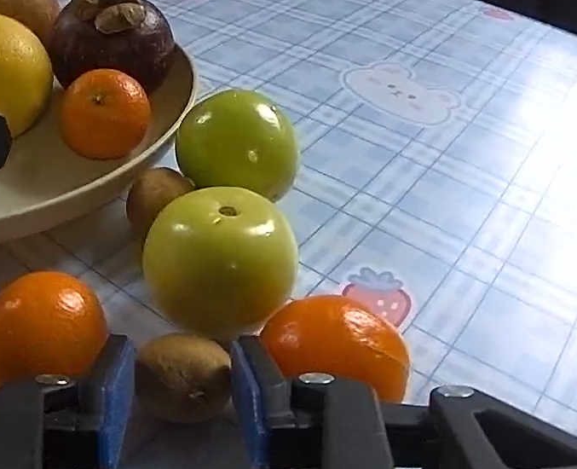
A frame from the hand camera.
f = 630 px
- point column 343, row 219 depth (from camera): 251 millimeters.
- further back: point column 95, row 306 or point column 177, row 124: Point column 177, row 124.
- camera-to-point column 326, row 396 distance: 96 millimeters.
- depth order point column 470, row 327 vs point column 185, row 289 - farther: Point column 470, row 327.
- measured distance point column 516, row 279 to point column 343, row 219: 71 millimeters.
